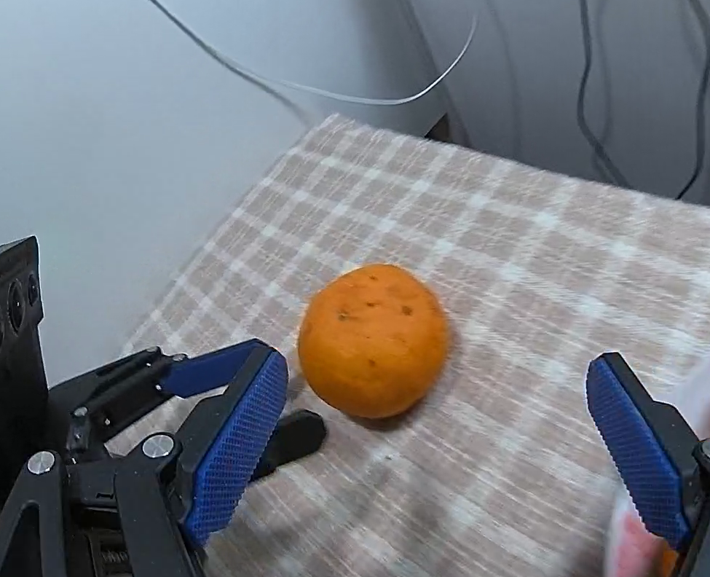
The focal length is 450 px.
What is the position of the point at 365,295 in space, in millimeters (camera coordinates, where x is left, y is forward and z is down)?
(-5, 201, 3)

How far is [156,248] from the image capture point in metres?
0.369

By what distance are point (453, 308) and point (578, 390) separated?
81 mm

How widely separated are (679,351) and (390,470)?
0.483 ft

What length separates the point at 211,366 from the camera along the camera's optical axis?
0.711 ft

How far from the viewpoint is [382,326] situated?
0.192m

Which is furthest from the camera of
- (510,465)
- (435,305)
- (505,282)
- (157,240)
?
(157,240)

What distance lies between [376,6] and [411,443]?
0.431 metres

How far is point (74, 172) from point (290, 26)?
0.235m

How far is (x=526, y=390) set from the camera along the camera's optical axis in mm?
195

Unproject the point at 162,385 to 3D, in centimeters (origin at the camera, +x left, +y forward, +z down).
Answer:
(9.8, 20.8, 5.0)

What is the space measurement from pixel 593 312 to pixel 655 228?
0.063 meters

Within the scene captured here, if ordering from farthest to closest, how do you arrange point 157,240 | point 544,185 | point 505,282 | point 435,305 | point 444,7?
point 444,7 > point 157,240 > point 544,185 > point 505,282 > point 435,305

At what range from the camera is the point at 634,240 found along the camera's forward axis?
20.4 cm

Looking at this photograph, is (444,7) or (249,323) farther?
(444,7)

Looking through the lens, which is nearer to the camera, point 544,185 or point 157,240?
point 544,185

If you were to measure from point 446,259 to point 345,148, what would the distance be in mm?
162

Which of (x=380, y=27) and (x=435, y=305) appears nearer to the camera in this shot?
(x=435, y=305)

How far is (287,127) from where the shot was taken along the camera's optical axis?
1.358 feet

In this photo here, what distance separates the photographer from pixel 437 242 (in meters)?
0.268

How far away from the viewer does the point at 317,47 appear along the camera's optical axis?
39.7 centimetres

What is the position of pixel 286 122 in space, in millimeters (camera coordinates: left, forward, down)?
(70, 412, -158)

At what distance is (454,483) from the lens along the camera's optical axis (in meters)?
0.188
